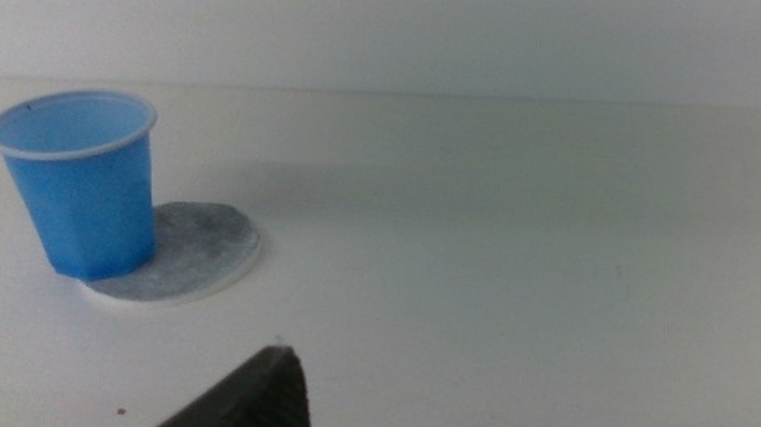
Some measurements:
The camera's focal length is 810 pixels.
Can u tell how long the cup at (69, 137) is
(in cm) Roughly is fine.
Around 9 cm, longest side.
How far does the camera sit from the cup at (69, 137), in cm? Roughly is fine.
Depth: 40 cm.
